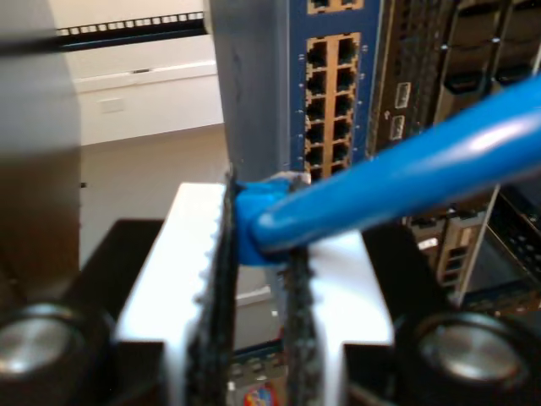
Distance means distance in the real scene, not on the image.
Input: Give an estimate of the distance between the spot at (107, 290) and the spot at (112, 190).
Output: Roughly 324.1 cm
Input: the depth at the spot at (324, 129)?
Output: Roughly 26.6 cm
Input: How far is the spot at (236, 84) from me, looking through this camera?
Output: Roughly 36.9 cm
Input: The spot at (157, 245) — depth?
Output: Roughly 8.7 cm
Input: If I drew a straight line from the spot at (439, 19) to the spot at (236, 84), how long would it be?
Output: Roughly 17.1 cm
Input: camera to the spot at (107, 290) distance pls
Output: Roughly 7.6 cm
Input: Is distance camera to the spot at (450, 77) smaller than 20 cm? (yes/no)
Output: No
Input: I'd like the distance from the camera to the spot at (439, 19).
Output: Roughly 23.2 cm
